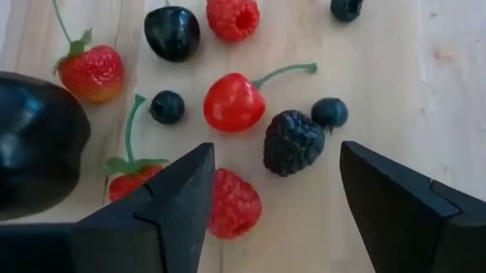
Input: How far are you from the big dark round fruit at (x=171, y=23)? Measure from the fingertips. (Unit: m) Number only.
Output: 0.077
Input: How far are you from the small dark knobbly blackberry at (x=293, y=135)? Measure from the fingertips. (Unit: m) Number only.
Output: 0.016
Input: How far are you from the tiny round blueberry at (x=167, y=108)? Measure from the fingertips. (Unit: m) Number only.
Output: 0.059
